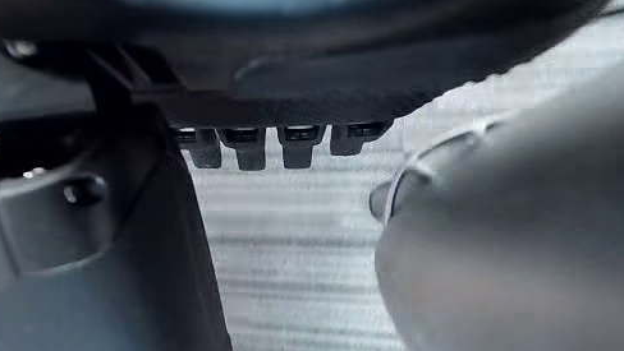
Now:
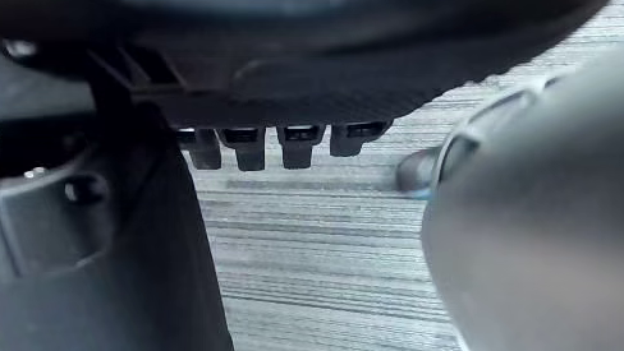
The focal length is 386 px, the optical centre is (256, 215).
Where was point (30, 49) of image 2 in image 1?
on the gripper
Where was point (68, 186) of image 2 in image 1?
on the gripper
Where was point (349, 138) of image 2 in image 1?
on the gripper
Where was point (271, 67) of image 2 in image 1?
on the gripper
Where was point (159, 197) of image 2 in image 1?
on the gripper
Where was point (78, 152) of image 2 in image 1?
on the gripper
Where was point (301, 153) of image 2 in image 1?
on the gripper
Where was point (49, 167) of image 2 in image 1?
on the gripper
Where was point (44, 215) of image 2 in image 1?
on the gripper
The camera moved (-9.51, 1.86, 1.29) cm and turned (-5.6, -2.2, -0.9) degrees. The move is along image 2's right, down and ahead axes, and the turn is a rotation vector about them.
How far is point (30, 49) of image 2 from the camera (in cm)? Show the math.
Same point in image 1: it moves with the camera, so can't triangulate
Depth by eye ≈ 5.2 cm
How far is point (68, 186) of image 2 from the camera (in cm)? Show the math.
Same point in image 1: it moves with the camera, so can't triangulate
Depth by eye ≈ 5.0 cm
